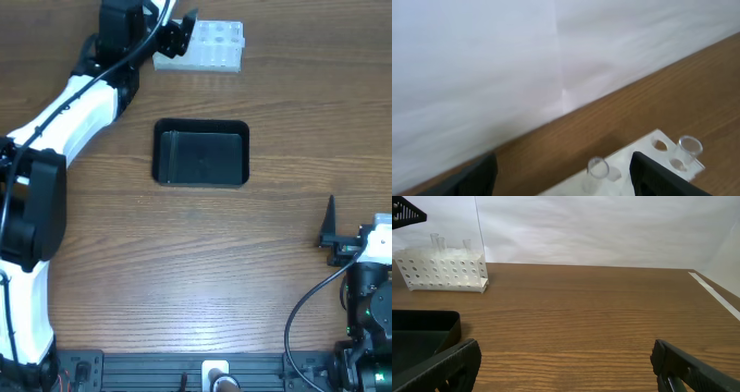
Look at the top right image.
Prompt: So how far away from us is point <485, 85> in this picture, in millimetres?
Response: The camera sees point <485, 85> at a depth of 233 mm.

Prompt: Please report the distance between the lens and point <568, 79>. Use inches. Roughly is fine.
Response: Point <568, 79> is at a depth of 12 in.

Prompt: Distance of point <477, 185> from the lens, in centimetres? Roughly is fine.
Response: Point <477, 185> sits 8 cm from the camera.

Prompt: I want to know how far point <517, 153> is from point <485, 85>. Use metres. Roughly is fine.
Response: Point <485, 85> lies at a distance from point <517, 153> of about 0.13 m.

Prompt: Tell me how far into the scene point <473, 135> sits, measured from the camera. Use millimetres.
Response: Along the camera's viewing axis, point <473, 135> is 274 mm out.

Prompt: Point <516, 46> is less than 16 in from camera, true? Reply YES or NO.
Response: YES

